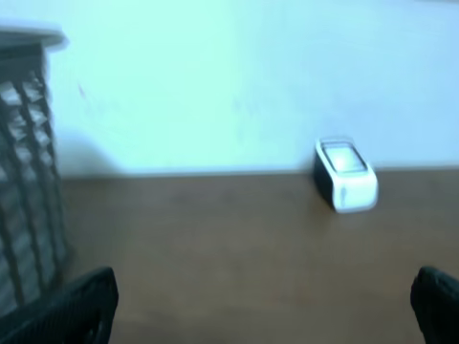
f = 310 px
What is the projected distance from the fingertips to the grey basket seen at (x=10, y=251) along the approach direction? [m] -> Approximately 0.126 m
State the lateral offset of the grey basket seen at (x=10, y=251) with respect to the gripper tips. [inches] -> 8.2 in left
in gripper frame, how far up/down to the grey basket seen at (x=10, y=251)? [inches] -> 3.8 in down
